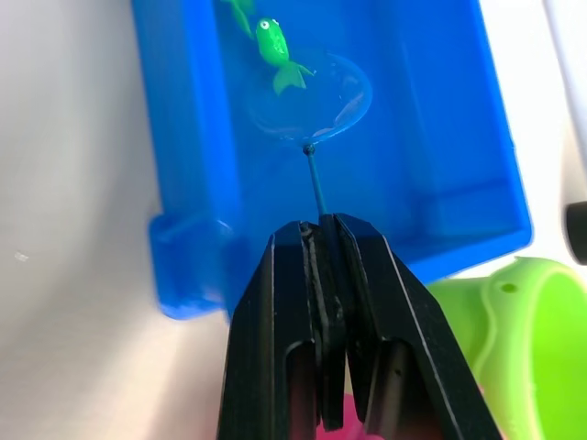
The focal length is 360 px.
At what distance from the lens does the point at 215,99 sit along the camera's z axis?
0.10 m

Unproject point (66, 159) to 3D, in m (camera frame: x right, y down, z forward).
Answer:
(-0.087, -0.022, 0.138)

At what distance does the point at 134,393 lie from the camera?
0.457ft

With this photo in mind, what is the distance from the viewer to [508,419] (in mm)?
139

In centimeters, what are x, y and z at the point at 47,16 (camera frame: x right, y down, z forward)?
(-9.8, -8.0, 14.2)

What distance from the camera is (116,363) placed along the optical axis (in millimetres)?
138

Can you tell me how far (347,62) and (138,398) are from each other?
185 mm

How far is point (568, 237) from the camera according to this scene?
1.359 ft

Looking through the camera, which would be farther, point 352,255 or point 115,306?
point 115,306

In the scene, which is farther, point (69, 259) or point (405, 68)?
point (405, 68)

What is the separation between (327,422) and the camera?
6.7cm

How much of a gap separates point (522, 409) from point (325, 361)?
0.412 ft

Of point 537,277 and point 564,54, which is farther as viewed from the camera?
point 564,54

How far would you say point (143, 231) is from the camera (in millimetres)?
150

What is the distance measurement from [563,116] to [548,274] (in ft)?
1.35

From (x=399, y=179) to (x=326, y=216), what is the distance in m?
0.16

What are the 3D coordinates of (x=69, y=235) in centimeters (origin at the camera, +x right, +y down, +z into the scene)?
(-8.4, 0.7, 13.4)

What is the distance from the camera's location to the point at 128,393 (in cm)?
13.8

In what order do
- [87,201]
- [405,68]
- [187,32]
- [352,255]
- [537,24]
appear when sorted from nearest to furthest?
[352,255], [187,32], [87,201], [405,68], [537,24]

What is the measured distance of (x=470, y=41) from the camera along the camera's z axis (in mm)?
204

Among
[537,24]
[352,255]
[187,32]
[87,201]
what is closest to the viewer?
[352,255]

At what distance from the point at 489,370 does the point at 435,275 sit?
0.04m

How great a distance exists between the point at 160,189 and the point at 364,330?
0.398 feet
